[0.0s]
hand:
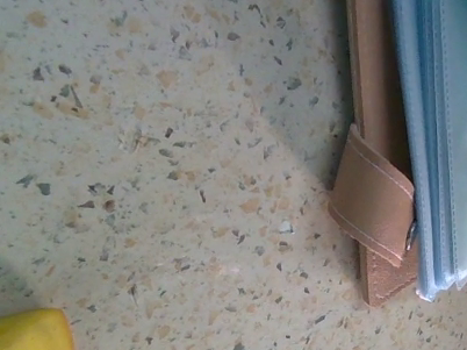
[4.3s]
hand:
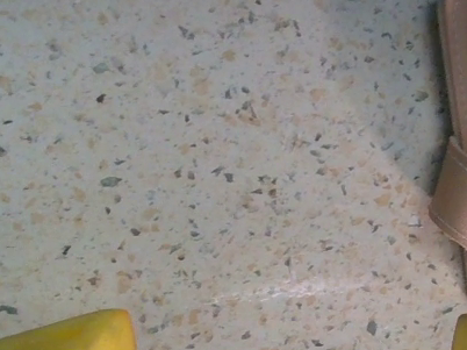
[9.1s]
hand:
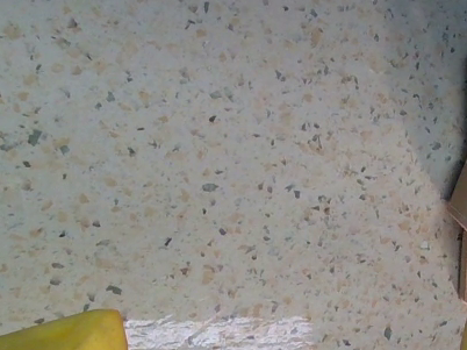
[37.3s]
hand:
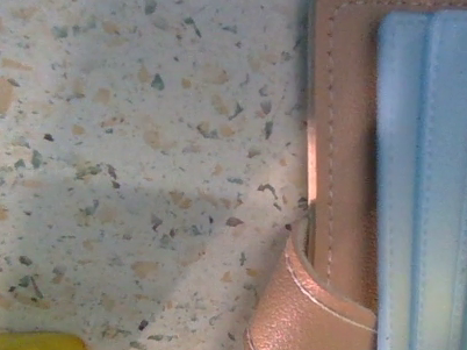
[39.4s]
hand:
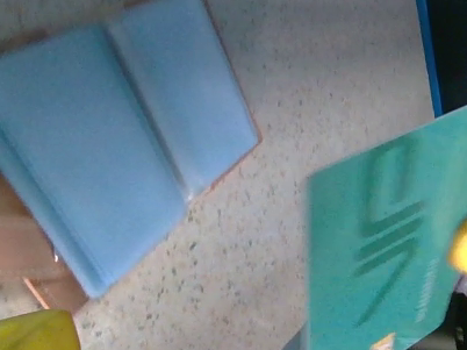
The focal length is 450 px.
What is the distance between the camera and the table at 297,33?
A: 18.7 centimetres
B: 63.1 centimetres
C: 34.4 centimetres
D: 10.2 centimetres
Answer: C: 34.4 centimetres
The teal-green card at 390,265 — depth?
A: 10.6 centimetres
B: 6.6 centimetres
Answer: A: 10.6 centimetres
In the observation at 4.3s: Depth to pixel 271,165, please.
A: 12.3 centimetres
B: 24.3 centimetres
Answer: A: 12.3 centimetres
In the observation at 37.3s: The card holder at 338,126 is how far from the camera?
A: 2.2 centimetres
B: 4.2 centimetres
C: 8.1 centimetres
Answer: C: 8.1 centimetres
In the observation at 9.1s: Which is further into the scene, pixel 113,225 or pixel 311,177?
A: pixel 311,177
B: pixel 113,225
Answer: A: pixel 311,177
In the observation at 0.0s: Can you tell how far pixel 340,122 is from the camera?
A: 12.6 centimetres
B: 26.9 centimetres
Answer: A: 12.6 centimetres
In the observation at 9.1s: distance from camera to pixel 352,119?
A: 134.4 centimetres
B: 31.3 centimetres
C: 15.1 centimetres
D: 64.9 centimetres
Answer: C: 15.1 centimetres
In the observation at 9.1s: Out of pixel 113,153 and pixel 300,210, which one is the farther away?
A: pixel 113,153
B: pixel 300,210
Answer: B: pixel 300,210
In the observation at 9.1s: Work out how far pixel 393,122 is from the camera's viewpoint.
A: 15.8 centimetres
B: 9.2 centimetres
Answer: A: 15.8 centimetres
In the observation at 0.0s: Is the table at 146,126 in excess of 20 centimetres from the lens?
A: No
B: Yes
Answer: A: No
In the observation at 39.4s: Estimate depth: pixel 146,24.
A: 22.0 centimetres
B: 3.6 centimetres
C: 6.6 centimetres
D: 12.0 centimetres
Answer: A: 22.0 centimetres
